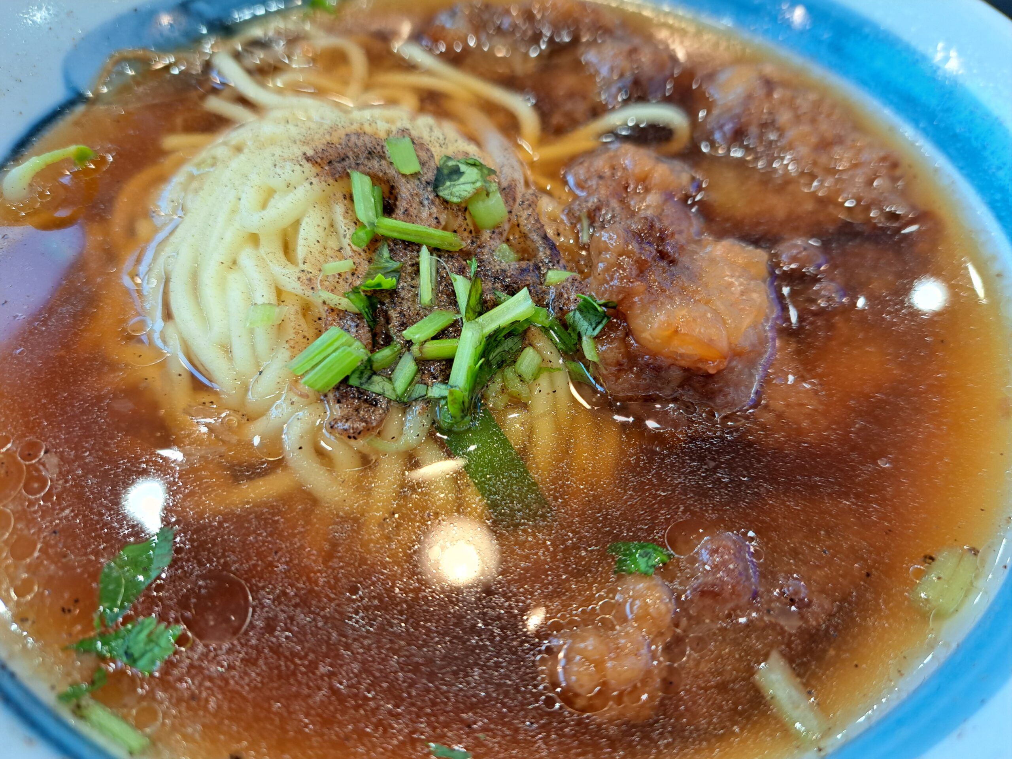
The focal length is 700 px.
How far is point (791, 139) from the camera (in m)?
0.13
